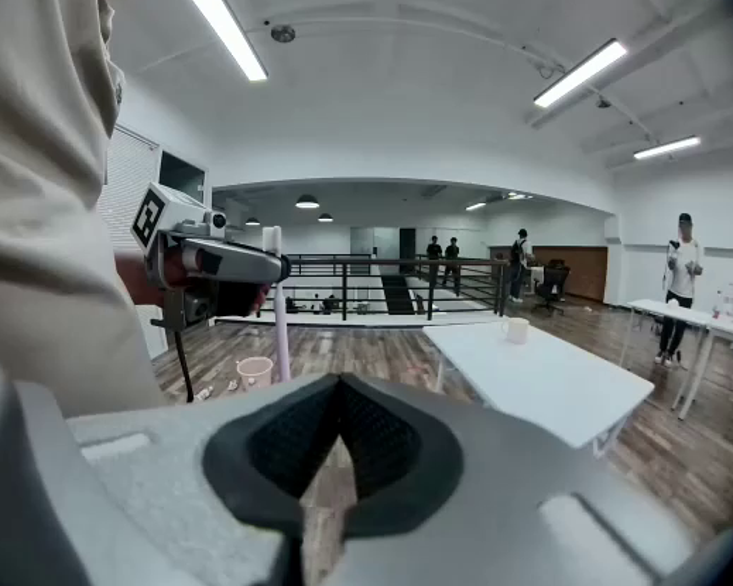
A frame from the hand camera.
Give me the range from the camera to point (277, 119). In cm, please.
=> 228.2 centimetres
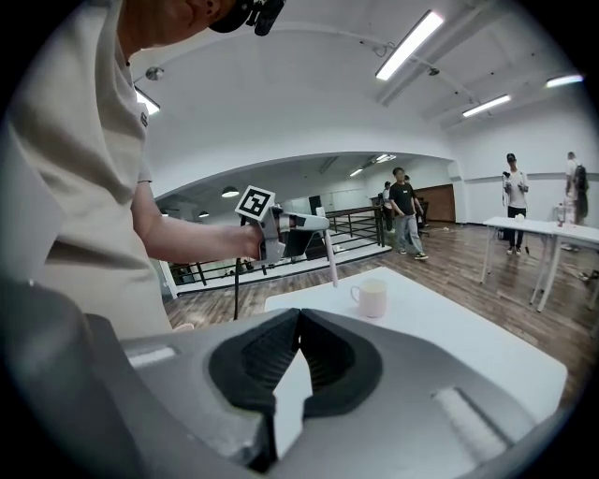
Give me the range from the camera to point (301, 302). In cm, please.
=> 52.8 centimetres
